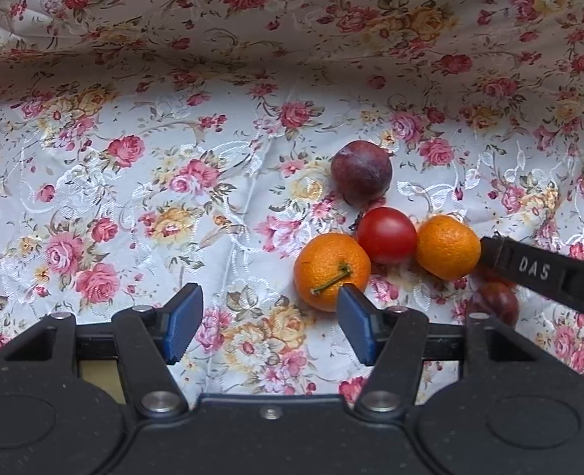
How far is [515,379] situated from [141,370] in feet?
0.26

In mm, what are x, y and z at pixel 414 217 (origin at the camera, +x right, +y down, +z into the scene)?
(84, -12, 245)

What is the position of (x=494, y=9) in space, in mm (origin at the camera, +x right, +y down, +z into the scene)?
(133, -141, 180)

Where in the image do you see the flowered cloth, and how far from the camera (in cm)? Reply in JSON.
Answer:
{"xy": [119, 188], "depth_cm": 22.1}

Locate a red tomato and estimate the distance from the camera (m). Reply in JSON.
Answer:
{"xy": [387, 233], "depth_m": 0.212}

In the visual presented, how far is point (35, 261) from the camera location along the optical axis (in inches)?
7.97

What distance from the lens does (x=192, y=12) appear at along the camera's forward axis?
203 mm

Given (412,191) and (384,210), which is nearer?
(384,210)

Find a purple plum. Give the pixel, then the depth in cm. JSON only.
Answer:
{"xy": [362, 173], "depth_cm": 21.7}

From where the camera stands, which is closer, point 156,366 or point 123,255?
point 156,366

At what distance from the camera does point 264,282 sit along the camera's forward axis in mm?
222

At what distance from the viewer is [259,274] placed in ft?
0.73

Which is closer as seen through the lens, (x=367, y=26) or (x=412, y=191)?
(x=367, y=26)

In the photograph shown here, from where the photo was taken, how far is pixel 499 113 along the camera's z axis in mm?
264

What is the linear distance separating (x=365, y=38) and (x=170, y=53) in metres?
0.14

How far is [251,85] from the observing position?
25.4 centimetres

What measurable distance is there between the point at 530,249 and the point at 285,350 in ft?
0.48

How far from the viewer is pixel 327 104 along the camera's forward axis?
0.26 metres

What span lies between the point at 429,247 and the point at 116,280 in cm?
18.9

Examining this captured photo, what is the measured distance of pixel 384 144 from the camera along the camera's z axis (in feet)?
0.83
